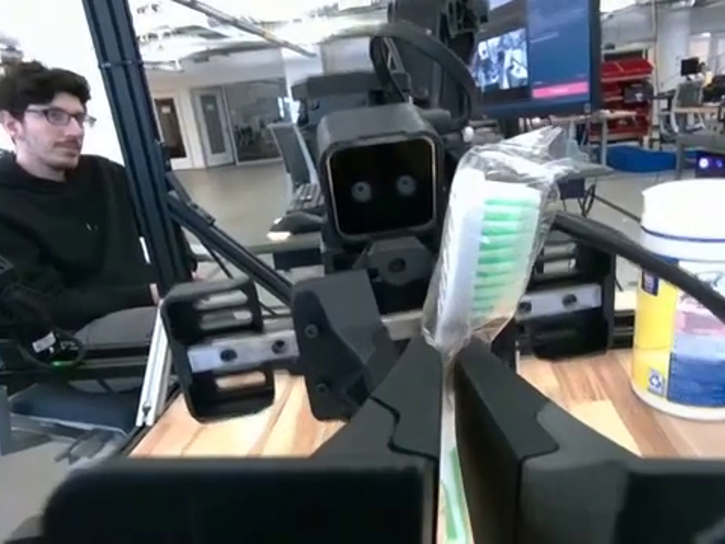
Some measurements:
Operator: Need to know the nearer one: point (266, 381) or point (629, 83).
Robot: point (266, 381)
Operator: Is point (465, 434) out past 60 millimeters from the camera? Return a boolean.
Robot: True
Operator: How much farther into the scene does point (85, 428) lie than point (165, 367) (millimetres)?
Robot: 724
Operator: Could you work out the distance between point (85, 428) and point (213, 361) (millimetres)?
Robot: 1371
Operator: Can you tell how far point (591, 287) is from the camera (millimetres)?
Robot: 202
